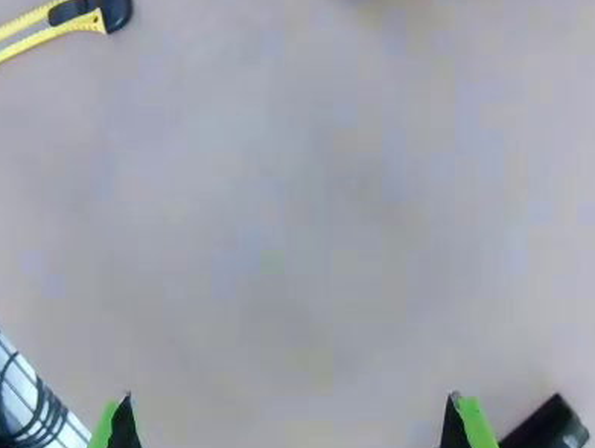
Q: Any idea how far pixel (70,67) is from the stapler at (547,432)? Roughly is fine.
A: 40 centimeters
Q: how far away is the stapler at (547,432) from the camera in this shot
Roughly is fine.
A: 33 centimeters
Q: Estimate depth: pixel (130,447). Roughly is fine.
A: 13 centimeters
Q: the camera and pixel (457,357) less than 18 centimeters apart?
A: nope
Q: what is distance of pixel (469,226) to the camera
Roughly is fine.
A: 34 centimeters
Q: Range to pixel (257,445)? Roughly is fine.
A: 37 centimeters
